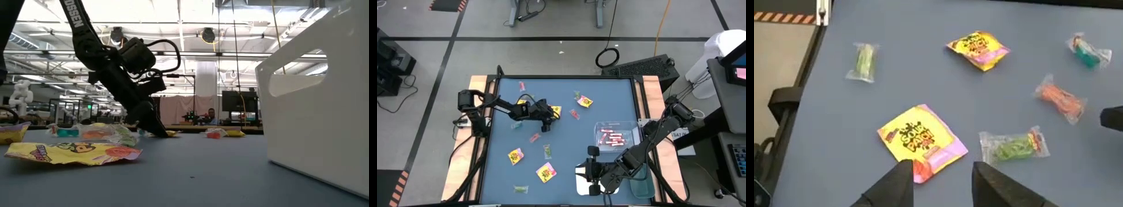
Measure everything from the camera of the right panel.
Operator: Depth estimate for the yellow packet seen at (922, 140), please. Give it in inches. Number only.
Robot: 13.2
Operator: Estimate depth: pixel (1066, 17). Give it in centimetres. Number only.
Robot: 54.6
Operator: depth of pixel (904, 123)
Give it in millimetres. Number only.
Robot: 345
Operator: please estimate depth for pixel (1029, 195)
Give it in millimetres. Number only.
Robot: 78
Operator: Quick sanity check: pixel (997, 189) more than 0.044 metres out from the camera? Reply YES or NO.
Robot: YES
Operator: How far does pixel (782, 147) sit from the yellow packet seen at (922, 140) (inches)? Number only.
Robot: 6.2
